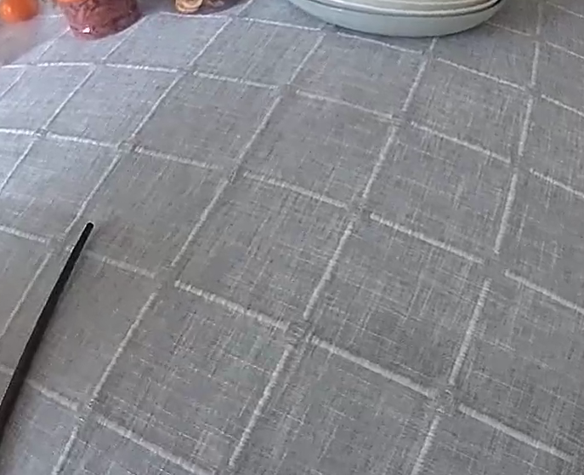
- For this image, determine the depth of the spot at (468, 48).
- 33.7 centimeters
- Give the 3D distance separating the spot at (303, 395) and the spot at (258, 64).
- 22.0 centimeters
- Straight-line distance, the spot at (468, 48) to the spot at (229, 332)?
- 25.8 centimeters
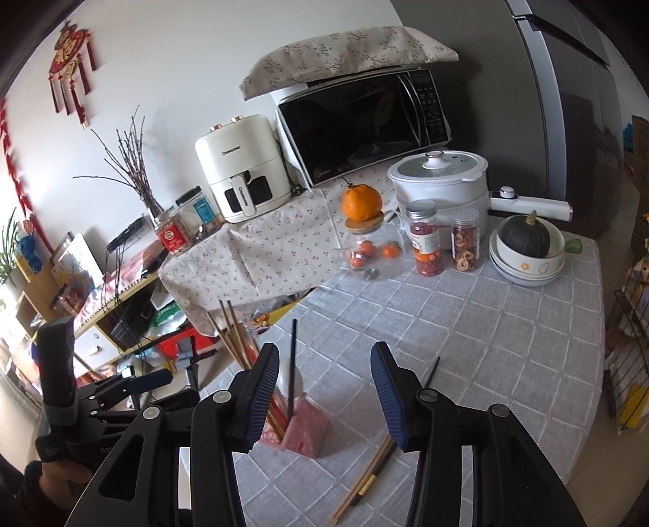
- For this image, determine the depth of the spot at (284, 351).
- 46.8 centimeters
- Give the 3D distance separating the spot at (325, 350) and the spot at (332, 354).
- 1.8 centimeters
- Straight-line distance, the spot at (328, 159) to the spot at (370, 423)?
- 58.9 centimeters
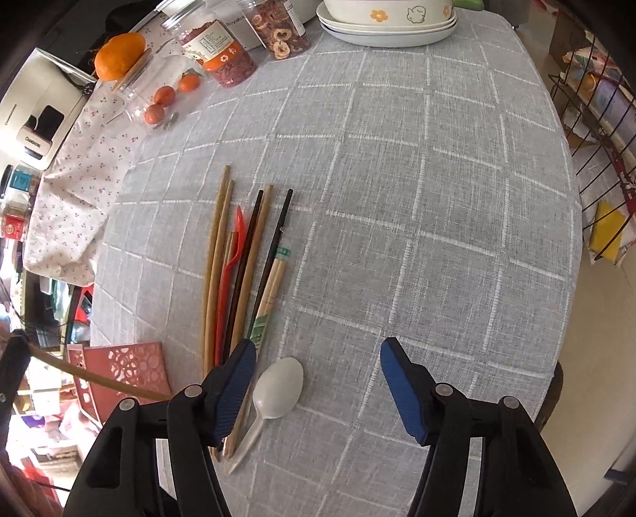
- For this image, determine the depth of the spot at (290, 101).
- 20.1 centimeters
- Give the 3D distance separating the spot at (495, 227) and the spot at (290, 101).
- 22.1 centimeters
- Straight-line distance, the spot at (443, 212) to the spot at (376, 230)?
- 5.0 centimeters
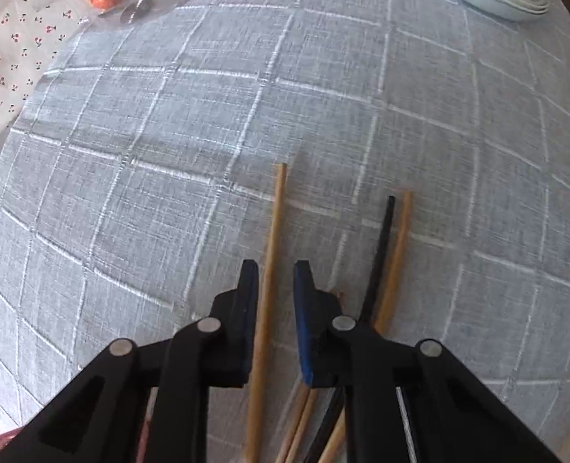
- For this image, determine the depth of the spot at (300, 9).
- 16.4 centimeters
- Give the 3D distance separating the spot at (300, 9) and the spot at (495, 70).
- 15.9 centimeters
- Straight-line distance, the spot at (282, 407) to the spot at (211, 279)?
- 8.0 centimeters
